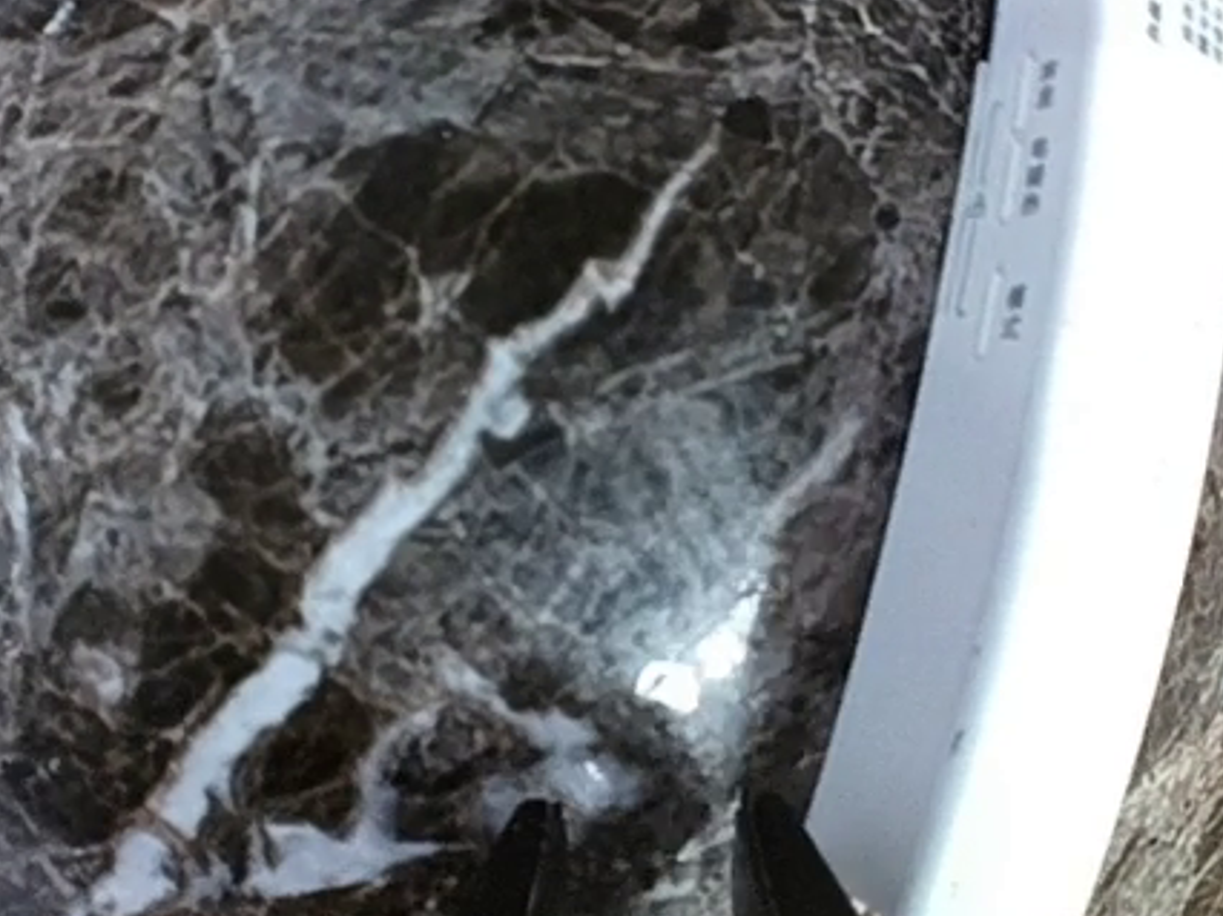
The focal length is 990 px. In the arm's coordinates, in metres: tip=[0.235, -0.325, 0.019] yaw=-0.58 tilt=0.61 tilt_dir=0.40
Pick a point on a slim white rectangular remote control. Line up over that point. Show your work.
Slim white rectangular remote control: pixel (989, 727)
Going straight down, the gripper lands at: (629, 811)
Gap right in the picture ≈ 0.029 m
Gap up in the picture ≈ 0.012 m
Picture right, in the arm's axes = (cos(yaw), sin(yaw)) = (cos(-0.58), sin(-0.58)) = (0.836, -0.548)
Picture up, in the arm's axes = (-sin(yaw), cos(yaw)) = (0.548, 0.836)
Move = gap right × picture right + gap up × picture up = 0.029 × (0.836, -0.548) + 0.012 × (0.548, 0.836) = (0.031, -0.006) m
Target = tip + move = (0.235, -0.325) + (0.031, -0.006) = (0.266, -0.331) m
Distance to move = √(0.031² + (-0.006)²) = 0.032 m
Lined up already (within 0.02 m)? 0.032 ≥ 0.02, so no
